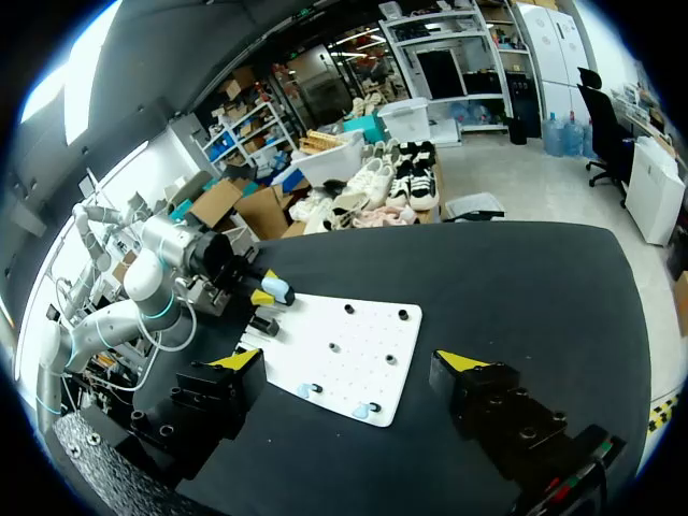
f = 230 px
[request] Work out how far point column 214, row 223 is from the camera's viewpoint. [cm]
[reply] 123.4 cm
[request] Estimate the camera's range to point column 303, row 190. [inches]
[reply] 80.9 in
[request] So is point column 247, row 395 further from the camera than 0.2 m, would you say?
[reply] no
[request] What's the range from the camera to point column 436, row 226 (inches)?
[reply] 15.0 in
